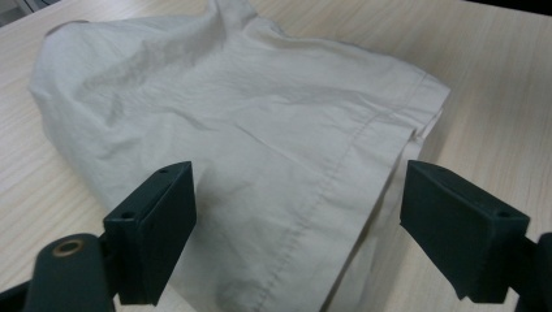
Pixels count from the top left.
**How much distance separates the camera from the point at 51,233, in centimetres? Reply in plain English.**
From the lens, the point at 51,233 is about 16.4 centimetres away.

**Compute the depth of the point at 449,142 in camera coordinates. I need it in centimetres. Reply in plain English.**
The camera sees the point at 449,142 at a depth of 18.8 centimetres.

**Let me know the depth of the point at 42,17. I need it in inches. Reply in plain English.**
The depth of the point at 42,17 is 13.2 inches.

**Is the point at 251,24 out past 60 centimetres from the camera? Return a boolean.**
false

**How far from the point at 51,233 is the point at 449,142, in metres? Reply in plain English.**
Taking depth into account, the point at 449,142 and the point at 51,233 are 0.255 metres apart.

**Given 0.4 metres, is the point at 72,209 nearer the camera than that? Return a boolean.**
true

